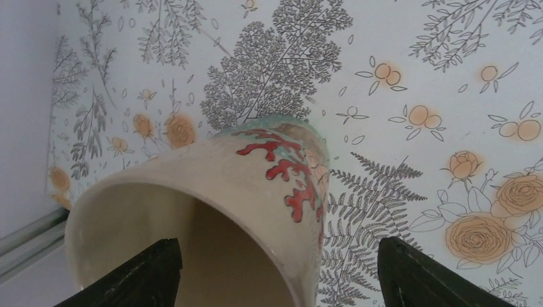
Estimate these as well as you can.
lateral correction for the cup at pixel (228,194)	Left
